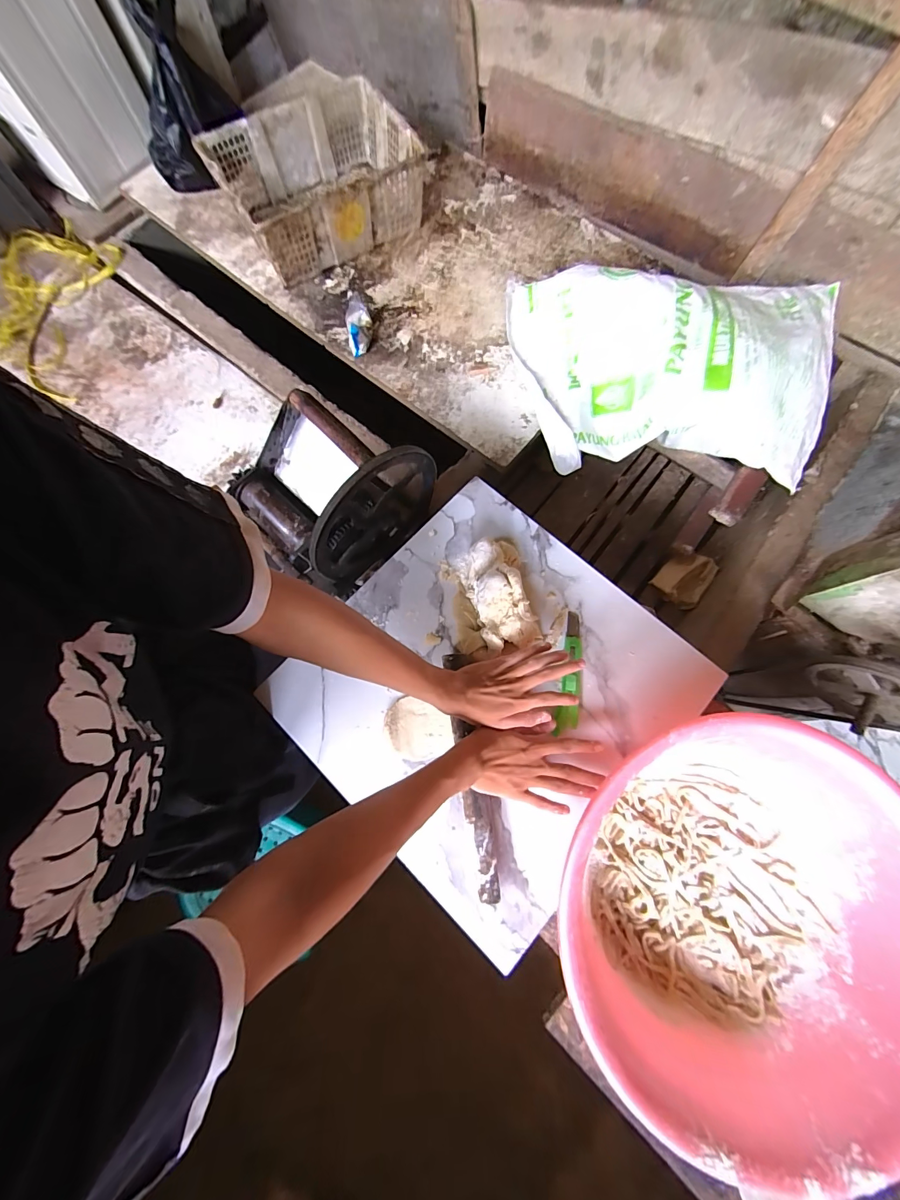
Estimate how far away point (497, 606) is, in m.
0.54
